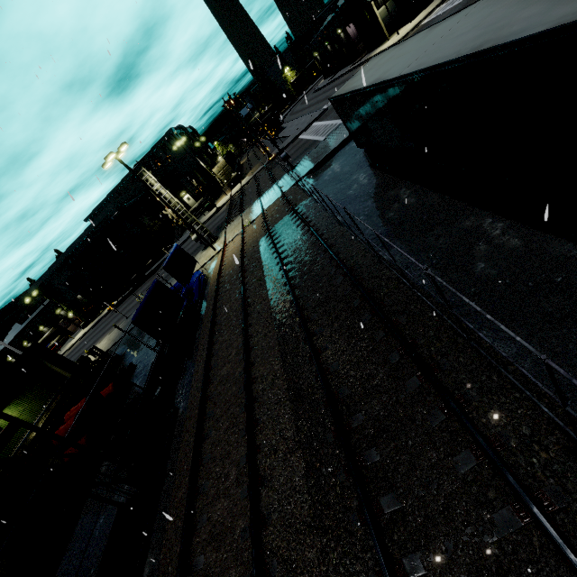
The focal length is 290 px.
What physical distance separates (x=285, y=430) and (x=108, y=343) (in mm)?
28625

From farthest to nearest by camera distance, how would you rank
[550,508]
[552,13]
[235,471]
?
[235,471]
[552,13]
[550,508]

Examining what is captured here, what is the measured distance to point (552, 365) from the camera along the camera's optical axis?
2744 mm

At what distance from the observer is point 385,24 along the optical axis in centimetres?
4647

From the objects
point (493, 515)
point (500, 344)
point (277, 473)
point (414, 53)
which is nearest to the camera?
point (493, 515)

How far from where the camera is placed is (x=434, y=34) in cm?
825

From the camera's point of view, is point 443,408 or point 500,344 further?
point 500,344

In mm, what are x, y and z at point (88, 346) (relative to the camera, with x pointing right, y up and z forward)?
(-26281, -7653, 37969)

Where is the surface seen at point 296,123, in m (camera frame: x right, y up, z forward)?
(1.34, 29.03, 50.62)

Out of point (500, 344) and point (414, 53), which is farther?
point (414, 53)

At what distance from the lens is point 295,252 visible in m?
13.6

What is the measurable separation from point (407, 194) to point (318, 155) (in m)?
14.2

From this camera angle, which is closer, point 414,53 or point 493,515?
point 493,515

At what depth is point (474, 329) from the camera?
455cm

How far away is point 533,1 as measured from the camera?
4.89 m

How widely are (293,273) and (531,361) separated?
8519 mm

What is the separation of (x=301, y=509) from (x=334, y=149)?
2227 centimetres

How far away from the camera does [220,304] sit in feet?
50.9

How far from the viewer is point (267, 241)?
685 inches

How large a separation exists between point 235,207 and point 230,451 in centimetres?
3009

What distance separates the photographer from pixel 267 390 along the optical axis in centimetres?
838

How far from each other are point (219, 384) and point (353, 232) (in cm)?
770

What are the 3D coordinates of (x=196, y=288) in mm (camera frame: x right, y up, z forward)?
(-6413, 32, 20219)
